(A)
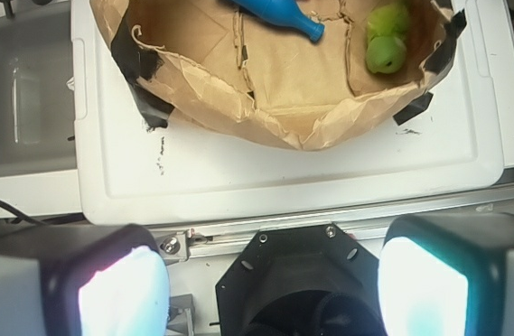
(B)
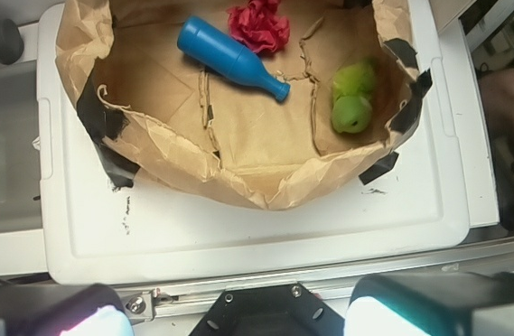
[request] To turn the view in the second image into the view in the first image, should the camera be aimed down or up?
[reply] down
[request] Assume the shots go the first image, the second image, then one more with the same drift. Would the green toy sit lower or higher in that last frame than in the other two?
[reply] lower
